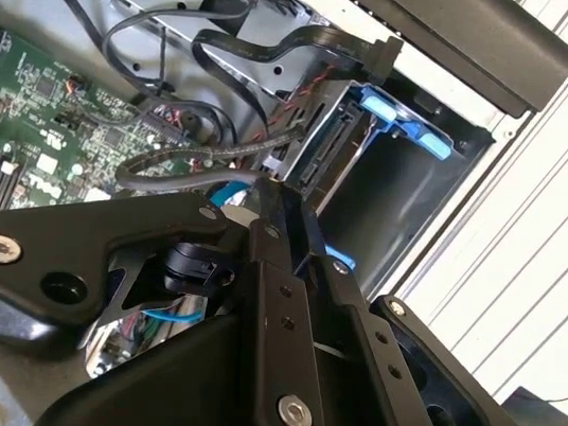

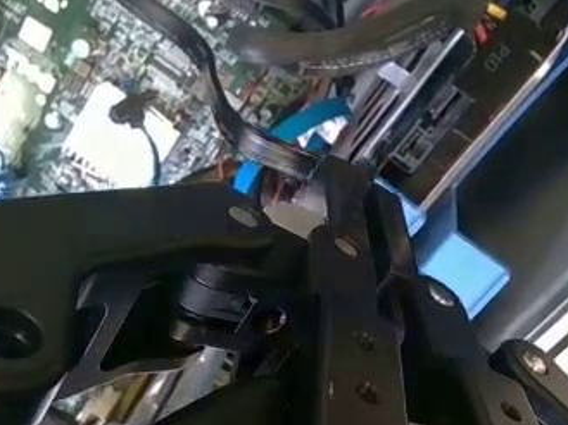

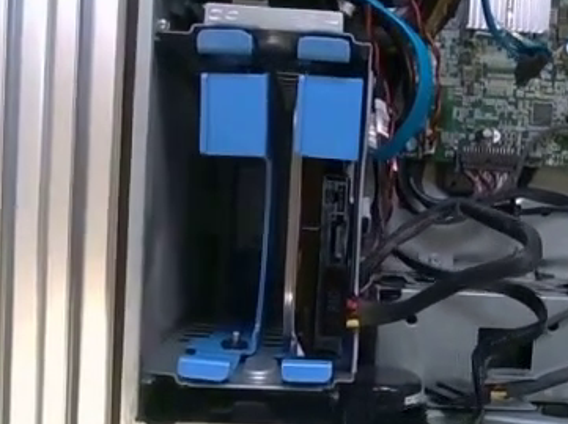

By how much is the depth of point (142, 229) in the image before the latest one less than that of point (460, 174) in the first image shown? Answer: 0.103 m.
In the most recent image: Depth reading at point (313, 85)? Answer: Approximately 0.200 m.
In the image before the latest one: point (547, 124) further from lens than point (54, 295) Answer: Yes.
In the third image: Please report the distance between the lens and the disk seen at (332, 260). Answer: Approximately 0.204 m.
